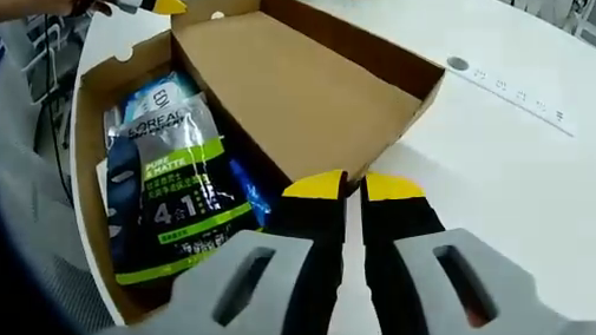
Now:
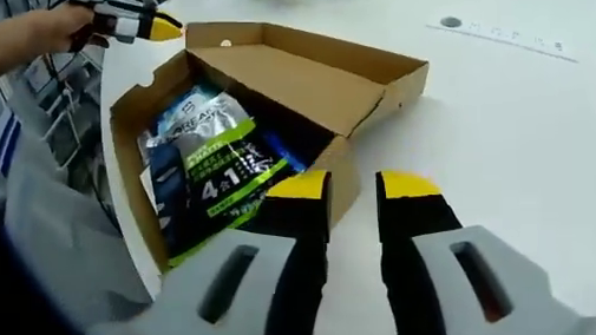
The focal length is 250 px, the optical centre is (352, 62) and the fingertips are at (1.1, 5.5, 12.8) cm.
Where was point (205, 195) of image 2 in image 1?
[158, 217]
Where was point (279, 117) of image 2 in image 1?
[247, 150]
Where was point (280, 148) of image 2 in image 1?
[246, 185]
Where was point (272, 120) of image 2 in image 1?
[240, 151]
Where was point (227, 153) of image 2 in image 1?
[187, 176]
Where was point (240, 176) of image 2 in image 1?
[197, 208]
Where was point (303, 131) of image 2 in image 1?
[271, 175]
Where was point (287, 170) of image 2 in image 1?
[249, 215]
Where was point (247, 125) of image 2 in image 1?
[215, 146]
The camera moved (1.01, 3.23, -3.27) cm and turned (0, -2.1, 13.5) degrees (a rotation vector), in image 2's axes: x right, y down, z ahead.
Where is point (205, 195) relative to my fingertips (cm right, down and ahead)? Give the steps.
In image 1: (158, 217)
Lens distortion: too large to triangulate
Estimated depth ≈ 13.8 cm
Right of the camera ≈ -10.6 cm
Down from the camera ≈ 9.5 cm
Offset = (right, down, depth) - fingertips = (-10.6, 9.5, 13.8) - (1.1, 5.5, 12.8) = (-11.7, 4.0, 1.0) cm
Is that point where the fingertips would close? no
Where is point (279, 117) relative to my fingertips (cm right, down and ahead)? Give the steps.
In image 1: (247, 150)
Lens distortion: too large to triangulate
Estimated depth ≈ 19.3 cm
Right of the camera ≈ -5.9 cm
Down from the camera ≈ 4.4 cm
Offset = (right, down, depth) - fingertips = (-5.9, 4.4, 19.3) - (1.1, 5.5, 12.8) = (-7.0, -1.1, 6.5) cm
Is that point where the fingertips would close? no
